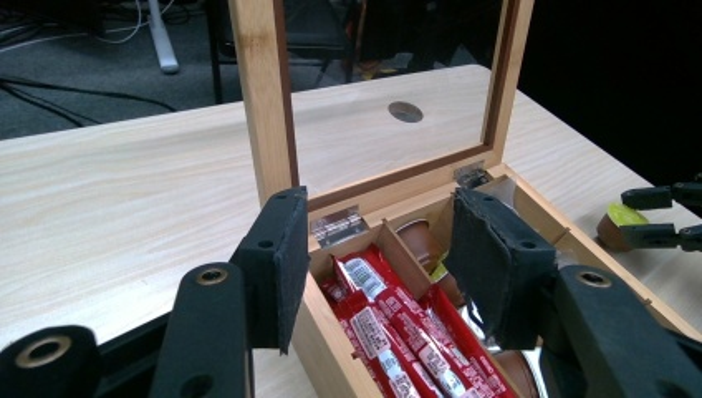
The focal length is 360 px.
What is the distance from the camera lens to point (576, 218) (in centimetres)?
41.5

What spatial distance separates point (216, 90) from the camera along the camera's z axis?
1103 mm

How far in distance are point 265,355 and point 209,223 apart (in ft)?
0.417

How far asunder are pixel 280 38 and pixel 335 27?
3.5 cm

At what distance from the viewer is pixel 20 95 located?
1.242 m

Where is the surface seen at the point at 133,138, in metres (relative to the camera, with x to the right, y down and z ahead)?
(-0.224, -0.062, 0.368)

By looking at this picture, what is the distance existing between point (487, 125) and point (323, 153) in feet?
0.537

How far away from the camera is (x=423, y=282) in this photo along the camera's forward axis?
0.759 ft

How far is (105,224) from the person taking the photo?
29.5 centimetres

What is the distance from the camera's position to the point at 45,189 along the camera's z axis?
0.307 metres

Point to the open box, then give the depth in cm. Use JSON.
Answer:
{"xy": [331, 349], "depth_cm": 19.0}

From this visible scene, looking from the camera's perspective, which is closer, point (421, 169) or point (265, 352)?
point (265, 352)

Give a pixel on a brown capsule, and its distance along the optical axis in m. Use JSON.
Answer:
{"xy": [419, 237], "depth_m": 0.278}

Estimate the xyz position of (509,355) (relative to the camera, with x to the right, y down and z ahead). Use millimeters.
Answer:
(103, 102, 234)

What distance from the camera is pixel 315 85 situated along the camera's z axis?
20.4 centimetres

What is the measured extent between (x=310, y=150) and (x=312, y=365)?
0.138 metres

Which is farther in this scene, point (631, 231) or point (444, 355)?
point (631, 231)

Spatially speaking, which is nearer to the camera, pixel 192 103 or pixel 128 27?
pixel 192 103

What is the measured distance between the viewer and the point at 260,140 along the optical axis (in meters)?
0.192
